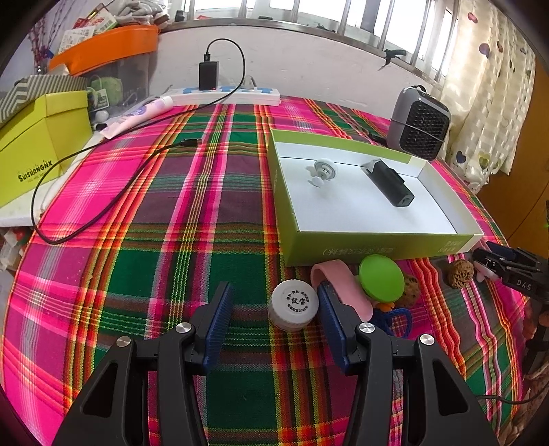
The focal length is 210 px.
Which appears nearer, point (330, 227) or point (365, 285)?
point (365, 285)

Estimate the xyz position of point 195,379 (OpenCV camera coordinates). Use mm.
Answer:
(-43, 79, 88)

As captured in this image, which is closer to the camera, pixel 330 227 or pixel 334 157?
pixel 330 227

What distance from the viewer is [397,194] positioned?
0.200m

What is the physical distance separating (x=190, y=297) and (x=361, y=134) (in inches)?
15.23

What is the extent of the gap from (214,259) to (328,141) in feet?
0.592

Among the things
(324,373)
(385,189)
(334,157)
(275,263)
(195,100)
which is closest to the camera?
(324,373)

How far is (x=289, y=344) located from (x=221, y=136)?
254 millimetres

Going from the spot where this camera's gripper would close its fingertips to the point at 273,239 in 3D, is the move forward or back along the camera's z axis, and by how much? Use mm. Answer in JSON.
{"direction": "forward", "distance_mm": 25}

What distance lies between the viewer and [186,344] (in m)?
0.069

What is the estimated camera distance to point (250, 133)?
266 mm

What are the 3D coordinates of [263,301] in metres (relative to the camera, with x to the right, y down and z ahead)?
(-0.007, 0.042, 0.125)

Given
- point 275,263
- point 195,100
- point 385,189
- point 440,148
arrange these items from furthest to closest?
1. point 195,100
2. point 440,148
3. point 385,189
4. point 275,263

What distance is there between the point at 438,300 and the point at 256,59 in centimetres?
62.6

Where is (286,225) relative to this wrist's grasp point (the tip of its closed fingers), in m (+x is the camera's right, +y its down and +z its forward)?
(0.008, -0.040, 0.005)

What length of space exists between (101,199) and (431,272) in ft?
1.078

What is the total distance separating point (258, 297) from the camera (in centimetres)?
12.6

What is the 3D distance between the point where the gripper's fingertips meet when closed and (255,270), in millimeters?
17

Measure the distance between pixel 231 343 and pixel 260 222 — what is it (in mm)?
93

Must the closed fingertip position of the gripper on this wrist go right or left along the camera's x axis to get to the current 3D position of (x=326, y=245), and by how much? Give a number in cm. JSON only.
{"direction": "right", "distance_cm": 3.2}

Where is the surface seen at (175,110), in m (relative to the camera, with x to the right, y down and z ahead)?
(-0.190, -0.235, 0.323)

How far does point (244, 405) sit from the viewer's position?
83 millimetres

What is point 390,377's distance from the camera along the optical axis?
0.049 meters

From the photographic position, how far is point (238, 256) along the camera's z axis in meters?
0.142

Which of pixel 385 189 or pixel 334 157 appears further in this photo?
pixel 334 157

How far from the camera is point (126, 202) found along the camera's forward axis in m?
0.160

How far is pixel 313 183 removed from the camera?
8.11 inches
